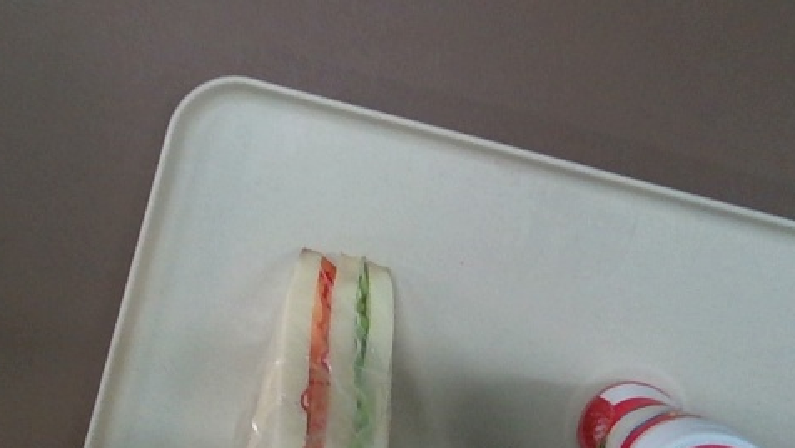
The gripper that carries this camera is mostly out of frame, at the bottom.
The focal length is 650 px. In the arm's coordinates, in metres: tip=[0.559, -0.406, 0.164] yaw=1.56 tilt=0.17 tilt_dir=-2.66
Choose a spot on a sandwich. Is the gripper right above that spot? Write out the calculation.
Sandwich: pixel (326, 433)
Going straight down, the gripper lands at: (320, 346)
Offset right in the image ≈ 0.004 m
Offset up in the image ≈ -0.028 m
Image right, in the arm's axes = (cos(yaw), sin(yaw)) = (cos(1.56), sin(1.56)) = (0.011, 1.000)
Image up, in the arm's axes = (-sin(yaw), cos(yaw)) = (-1.000, 0.011)
Move = offset right × image right + offset up × image up = 0.004 × (0.011, 1.000) + (-0.028) × (-1.000, 0.011) = (0.028, 0.004) m
New position = tip + move = (0.559, -0.406) + (0.028, 0.004) = (0.587, -0.402) m
Length of the move = √(0.028² + 0.004²) = 0.028 m
Lined up (within 0.02 m)? 0.028 ≥ 0.02, so no
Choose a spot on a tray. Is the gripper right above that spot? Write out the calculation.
Tray: pixel (510, 233)
Going straight down, the gripper lands at: (320, 346)
Offset right in the image ≈ 0.088 m
Offset up in the image ≈ 0.044 m
Image right, in the arm's axes = (cos(yaw), sin(yaw)) = (cos(1.56), sin(1.56)) = (0.011, 1.000)
Image up, in the arm's axes = (-sin(yaw), cos(yaw)) = (-1.000, 0.011)
Move = offset right × image right + offset up × image up = 0.088 × (0.011, 1.000) + 0.044 × (-1.000, 0.011) = (-0.043, 0.088) m
New position = tip + move = (0.559, -0.406) + (-0.043, 0.088) = (0.516, -0.318) m
Length of the move = √((-0.043)² + 0.088²) = 0.098 m
Lined up (within 0.02 m)? 0.098 ≥ 0.02, so no
